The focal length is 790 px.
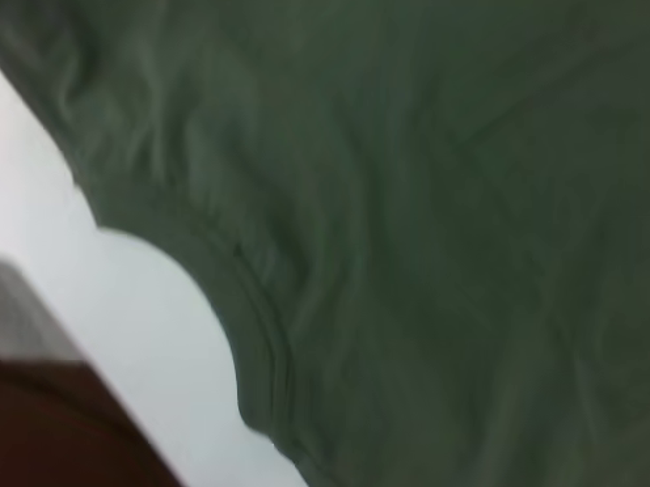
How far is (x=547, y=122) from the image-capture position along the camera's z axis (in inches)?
11.02

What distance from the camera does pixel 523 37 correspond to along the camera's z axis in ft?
0.93

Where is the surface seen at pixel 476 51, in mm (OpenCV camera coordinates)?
(56, -72, 295)

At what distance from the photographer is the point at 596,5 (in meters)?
0.27

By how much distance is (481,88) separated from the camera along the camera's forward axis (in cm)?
29.4

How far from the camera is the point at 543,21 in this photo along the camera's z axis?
28.0 cm

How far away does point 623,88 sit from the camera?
0.27 m

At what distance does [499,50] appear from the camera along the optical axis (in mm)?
290

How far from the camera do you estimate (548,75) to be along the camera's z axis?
0.28 m

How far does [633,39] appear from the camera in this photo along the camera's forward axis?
0.26 m
